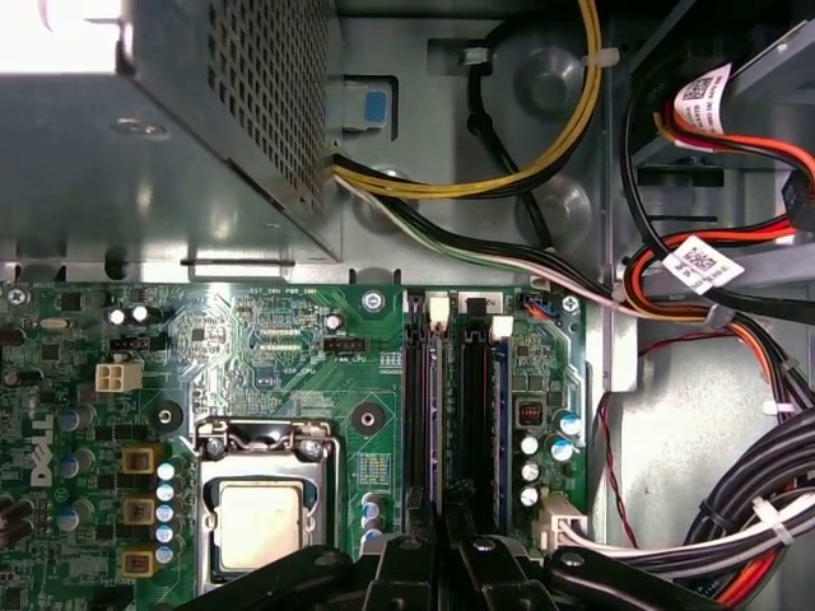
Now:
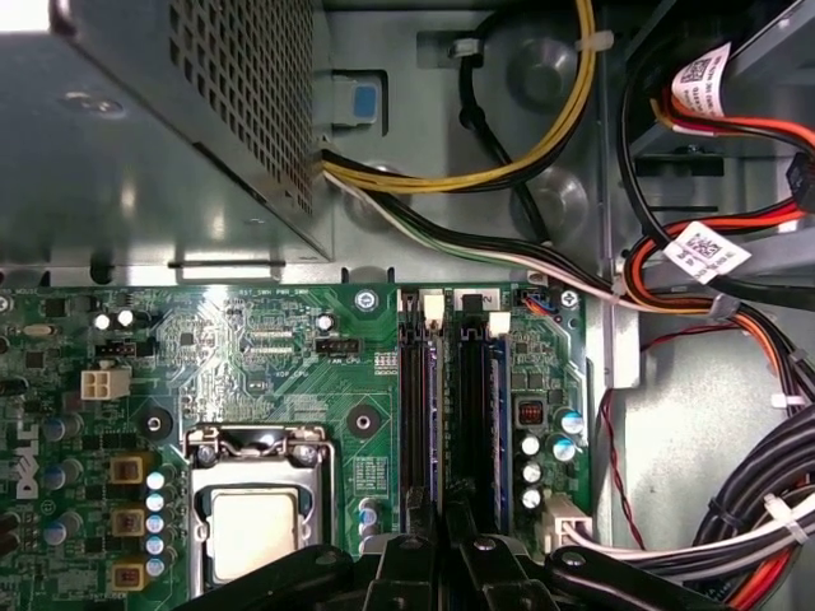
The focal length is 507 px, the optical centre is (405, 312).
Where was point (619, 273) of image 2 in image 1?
[619, 279]
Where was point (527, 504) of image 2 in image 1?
[525, 502]
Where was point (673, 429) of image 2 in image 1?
[668, 432]
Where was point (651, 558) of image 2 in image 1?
[643, 556]
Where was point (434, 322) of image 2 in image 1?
[439, 324]
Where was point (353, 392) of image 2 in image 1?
[358, 390]
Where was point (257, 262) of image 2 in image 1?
[267, 262]
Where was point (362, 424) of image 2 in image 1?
[366, 421]
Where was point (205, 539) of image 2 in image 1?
[213, 528]
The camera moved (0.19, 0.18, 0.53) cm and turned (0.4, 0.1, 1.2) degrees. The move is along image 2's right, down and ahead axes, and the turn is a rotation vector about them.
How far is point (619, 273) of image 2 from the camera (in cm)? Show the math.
In image 1: (619, 279)
Lens distortion: small
Without the rotation = (619, 279) rotated by (-0.4, -0.1, -1.2) degrees = (617, 278)
Disparity in y = 278 - 273 = 5 px, too small to triangulate
Depth ≈ 18.3 cm
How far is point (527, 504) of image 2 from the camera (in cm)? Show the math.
In image 1: (525, 502)
Lens distortion: small
Without the rotation = (525, 502) rotated by (-0.4, -0.1, -1.2) degrees = (528, 503)
Disparity in x = 528 - 527 = 1 px, too small to triangulate
Depth ≈ 16.7 cm
